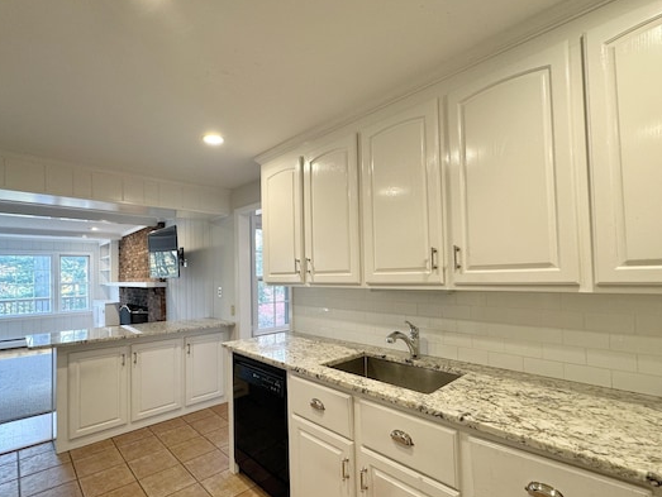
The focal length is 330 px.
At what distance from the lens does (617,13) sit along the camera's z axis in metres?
1.22

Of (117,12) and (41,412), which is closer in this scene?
(117,12)

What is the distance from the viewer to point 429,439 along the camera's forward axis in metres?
1.22

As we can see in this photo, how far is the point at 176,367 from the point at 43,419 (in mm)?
1478

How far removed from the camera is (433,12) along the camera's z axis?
1.29 m

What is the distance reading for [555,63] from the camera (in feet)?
4.36

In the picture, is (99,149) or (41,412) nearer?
(99,149)

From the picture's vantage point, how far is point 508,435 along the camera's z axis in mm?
1027

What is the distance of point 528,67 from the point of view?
1.39m

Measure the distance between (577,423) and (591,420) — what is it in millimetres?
59

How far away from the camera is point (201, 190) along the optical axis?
3312 millimetres

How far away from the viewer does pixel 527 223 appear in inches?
53.5

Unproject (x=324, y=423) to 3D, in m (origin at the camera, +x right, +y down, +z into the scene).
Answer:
(-0.04, 0.86, 1.58)

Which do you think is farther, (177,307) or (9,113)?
(177,307)

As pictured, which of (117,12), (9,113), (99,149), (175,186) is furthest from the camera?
(175,186)

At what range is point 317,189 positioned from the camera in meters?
2.16

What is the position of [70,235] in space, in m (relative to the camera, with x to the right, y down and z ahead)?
(-5.20, -0.25, 6.20)

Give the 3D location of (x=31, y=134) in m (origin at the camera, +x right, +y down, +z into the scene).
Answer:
(-1.92, -0.73, 2.01)

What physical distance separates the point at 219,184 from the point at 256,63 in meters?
2.00

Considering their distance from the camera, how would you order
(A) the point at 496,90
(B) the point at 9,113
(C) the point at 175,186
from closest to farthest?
(A) the point at 496,90, (B) the point at 9,113, (C) the point at 175,186

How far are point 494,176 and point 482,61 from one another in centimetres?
50

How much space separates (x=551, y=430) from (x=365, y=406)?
2.20ft

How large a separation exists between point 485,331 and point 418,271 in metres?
0.49
